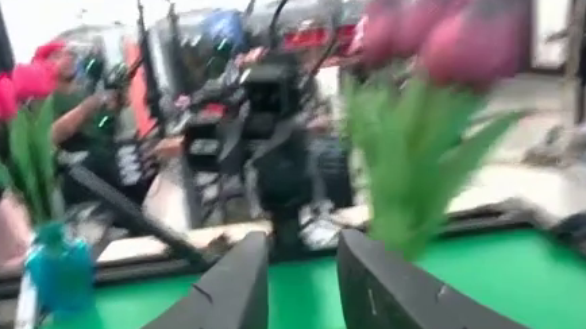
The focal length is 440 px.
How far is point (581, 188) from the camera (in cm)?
292.4
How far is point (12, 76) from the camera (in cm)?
53.5
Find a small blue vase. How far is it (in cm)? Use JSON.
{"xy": [58, 255], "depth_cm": 60.1}
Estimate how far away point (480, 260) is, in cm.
59.1
